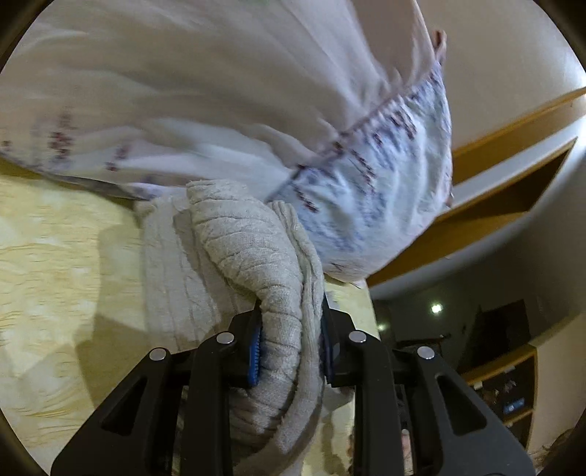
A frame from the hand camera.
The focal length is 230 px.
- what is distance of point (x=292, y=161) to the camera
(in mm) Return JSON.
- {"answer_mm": 240}
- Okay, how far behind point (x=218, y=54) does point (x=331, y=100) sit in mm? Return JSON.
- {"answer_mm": 69}
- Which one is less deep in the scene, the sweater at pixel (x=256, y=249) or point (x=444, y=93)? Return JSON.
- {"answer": "sweater at pixel (x=256, y=249)"}
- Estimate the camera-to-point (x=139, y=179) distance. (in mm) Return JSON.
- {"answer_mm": 152}
